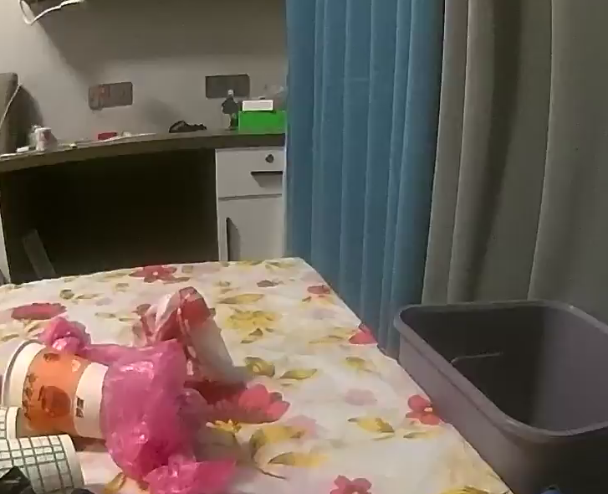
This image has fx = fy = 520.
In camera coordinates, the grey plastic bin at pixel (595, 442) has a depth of 29.3 cm.
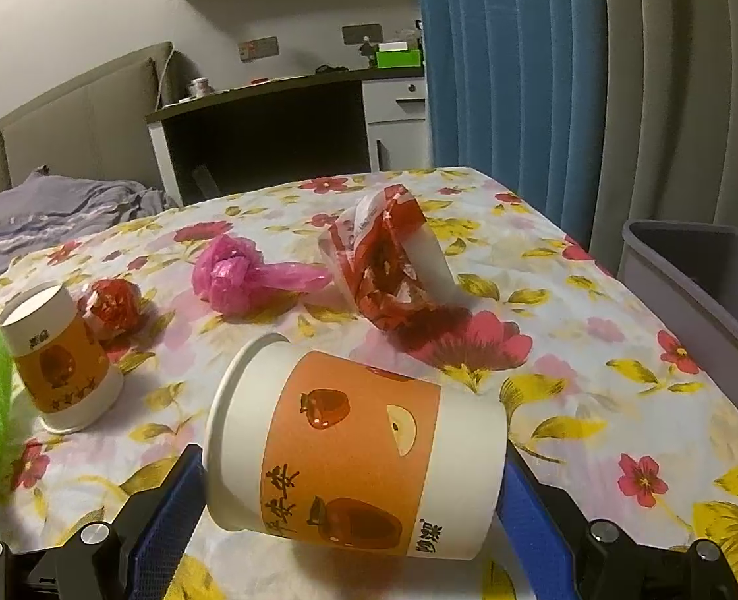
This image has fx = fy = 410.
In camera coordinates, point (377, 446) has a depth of 10.0 cm.
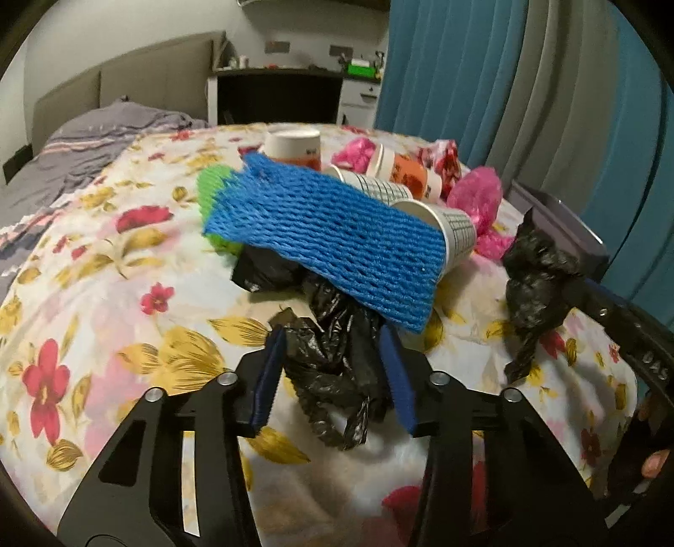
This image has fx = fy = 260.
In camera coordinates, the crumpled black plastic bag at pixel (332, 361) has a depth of 11.3 cm.
